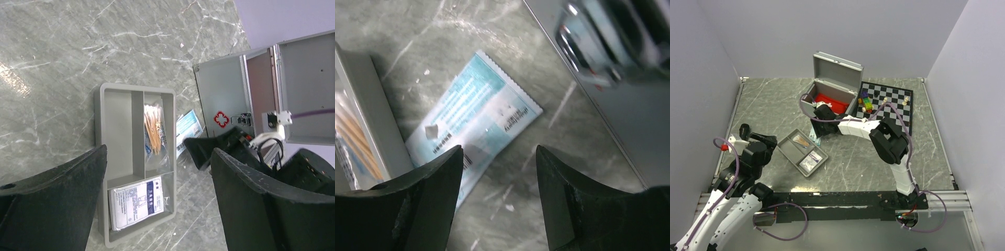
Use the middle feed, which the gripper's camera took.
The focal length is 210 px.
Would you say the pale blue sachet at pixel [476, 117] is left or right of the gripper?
left
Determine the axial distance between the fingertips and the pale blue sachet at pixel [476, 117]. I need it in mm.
19
